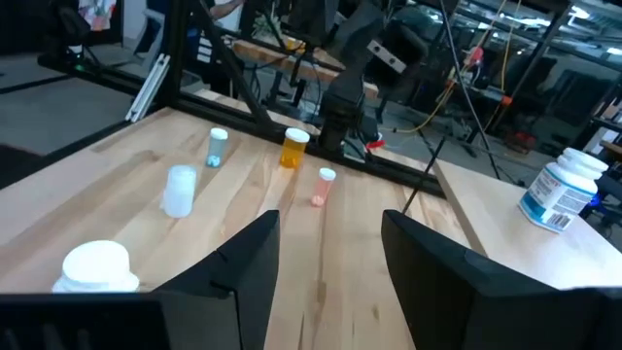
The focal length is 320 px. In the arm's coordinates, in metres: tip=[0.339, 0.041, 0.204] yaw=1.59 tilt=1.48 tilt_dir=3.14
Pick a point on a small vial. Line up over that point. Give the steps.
Small vial: at (327, 173)
Going straight down, the gripper lands: below the picture
Offset right in the picture: about 0.063 m
Offset up in the picture: about 0.370 m
Picture right, in the arm's axes = (cos(yaw), sin(yaw)) = (cos(1.59), sin(1.59)) = (-0.019, 1.000)
Picture up, in the arm's axes = (-sin(yaw), cos(yaw)) = (-1.000, -0.019)
Move = offset right * picture right + offset up * picture up = 0.063 * (-0.019, 1.000) + 0.370 * (-1.000, -0.019) = (-0.371, 0.056) m
Goal = tip + move = (0.339, 0.041) + (-0.371, 0.056) = (-0.032, 0.097) m
Distance to move = sqrt((-0.371)^2 + 0.056^2) = 0.375 m
Already lined up (within 0.02 m)? 0.375 >= 0.02, so no
